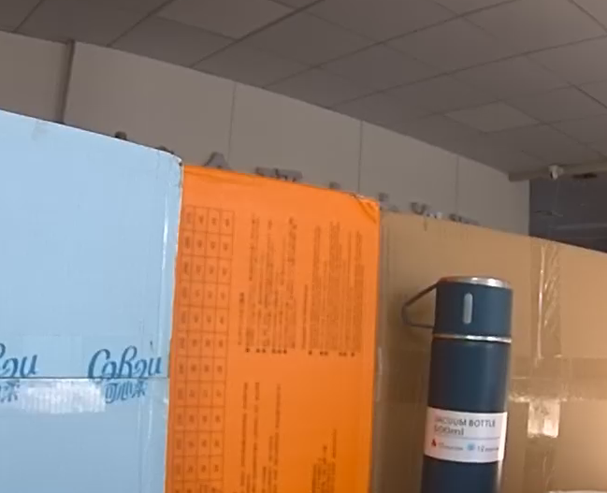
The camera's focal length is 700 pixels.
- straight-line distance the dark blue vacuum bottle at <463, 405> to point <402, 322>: 9.0 cm
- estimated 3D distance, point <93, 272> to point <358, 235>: 24.8 cm
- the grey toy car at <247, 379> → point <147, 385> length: not visible
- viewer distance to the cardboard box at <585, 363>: 68.7 cm
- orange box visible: yes
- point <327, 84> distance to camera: 475.8 cm
